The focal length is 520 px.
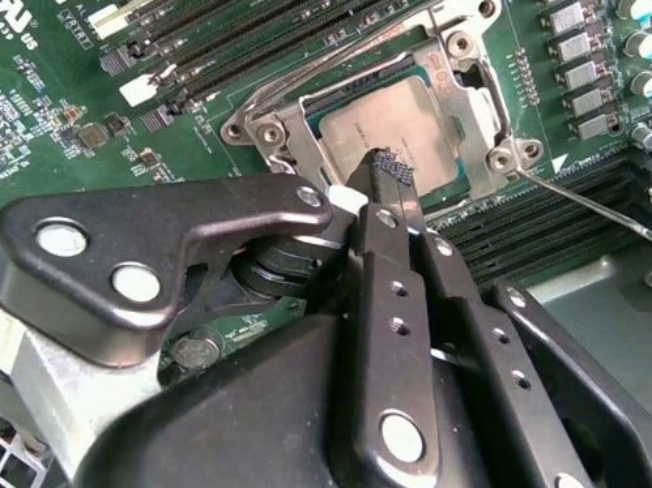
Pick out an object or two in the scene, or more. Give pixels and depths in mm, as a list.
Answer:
- thin locking lever [618, 219]: 194 mm
- cpu cover [463, 72]: 171 mm

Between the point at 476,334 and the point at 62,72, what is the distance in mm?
154

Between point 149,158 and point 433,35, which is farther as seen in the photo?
point 149,158

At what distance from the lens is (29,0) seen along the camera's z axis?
0.513 feet

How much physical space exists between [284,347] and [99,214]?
35mm

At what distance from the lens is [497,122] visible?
6.63 inches

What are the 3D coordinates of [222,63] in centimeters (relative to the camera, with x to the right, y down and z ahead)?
(-3.3, -5.9, 16.6)

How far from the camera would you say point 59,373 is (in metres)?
0.068

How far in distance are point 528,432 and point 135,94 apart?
13.9cm

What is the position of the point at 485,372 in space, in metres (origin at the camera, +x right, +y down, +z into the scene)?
(0.027, 0.022, 0.087)

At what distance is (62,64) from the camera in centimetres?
16.7

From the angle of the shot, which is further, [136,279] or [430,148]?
[430,148]

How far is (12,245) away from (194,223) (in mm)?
28

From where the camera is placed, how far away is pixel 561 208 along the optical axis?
0.202 metres

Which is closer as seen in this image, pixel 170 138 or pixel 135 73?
pixel 135 73

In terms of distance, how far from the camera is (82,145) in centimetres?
18.3

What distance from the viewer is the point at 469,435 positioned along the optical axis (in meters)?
0.081

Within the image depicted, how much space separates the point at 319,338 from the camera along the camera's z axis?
0.085 m
